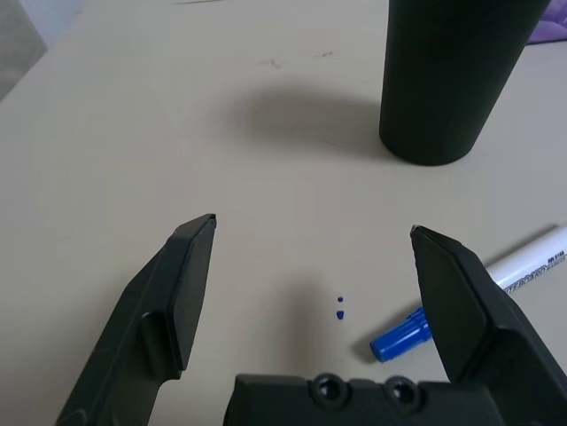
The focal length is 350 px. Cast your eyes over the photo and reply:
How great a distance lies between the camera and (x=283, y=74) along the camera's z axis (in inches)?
13.15

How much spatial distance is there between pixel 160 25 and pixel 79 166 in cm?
27.3

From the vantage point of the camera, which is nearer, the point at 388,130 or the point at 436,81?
the point at 436,81

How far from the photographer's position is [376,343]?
0.155 metres

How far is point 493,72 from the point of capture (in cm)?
17.5

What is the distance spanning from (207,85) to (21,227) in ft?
0.648

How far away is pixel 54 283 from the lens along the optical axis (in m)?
0.206

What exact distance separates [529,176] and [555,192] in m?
0.017

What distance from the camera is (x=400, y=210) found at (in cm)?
21.3

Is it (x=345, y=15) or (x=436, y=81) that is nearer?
(x=436, y=81)

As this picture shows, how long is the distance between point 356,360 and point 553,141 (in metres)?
0.204

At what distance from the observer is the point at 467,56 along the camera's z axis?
0.165 meters

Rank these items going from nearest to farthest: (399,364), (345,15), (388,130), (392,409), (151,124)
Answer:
1. (392,409)
2. (399,364)
3. (388,130)
4. (151,124)
5. (345,15)

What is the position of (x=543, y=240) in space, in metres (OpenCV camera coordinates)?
(0.132, 0.013, 0.175)

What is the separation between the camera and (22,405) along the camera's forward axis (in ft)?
0.532

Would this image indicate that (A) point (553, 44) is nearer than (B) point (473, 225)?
No

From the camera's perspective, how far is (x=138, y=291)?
84 mm

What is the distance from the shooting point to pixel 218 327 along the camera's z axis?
6.98 inches

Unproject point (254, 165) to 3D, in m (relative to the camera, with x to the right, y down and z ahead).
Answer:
(-0.021, -0.036, 0.255)

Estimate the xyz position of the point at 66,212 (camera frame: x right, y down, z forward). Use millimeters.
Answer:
(-153, -2, 245)

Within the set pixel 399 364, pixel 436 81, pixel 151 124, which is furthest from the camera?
pixel 151 124

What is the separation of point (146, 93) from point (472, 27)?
28.8 centimetres

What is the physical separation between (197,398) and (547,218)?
0.689 ft
